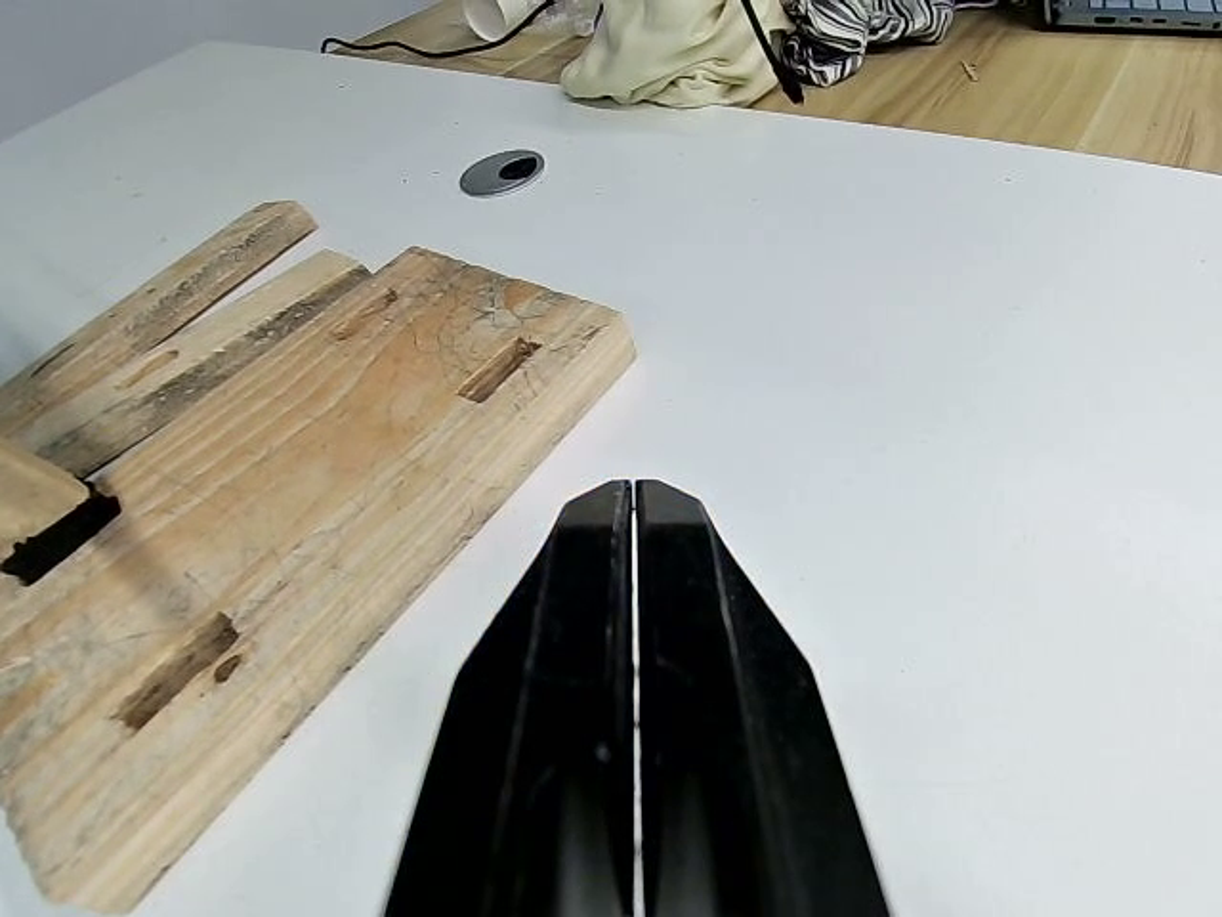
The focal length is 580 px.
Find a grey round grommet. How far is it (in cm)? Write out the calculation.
Pixel: (510, 170)
Endpoints: (460, 187), (544, 159)
Apparent size = √((544 − 460)² + (187 − 159)²) = 89 px
Real size ≈ 5.9 cm
Distance = focal length × real size / apparent size = 580 × 5.9 / 89 = 38.4 cm
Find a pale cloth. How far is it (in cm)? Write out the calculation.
Pixel: (669, 52)
Endpoints: (581, 53), (764, 53)
Apparent size = 764 − 581 = 183 px
Real size ≈ 12.8 cm
Distance = focal length × real size / apparent size = 580 × 12.8 / 183 = 40.6 cm
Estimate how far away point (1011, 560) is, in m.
0.176
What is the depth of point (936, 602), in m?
0.172
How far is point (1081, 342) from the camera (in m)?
0.223
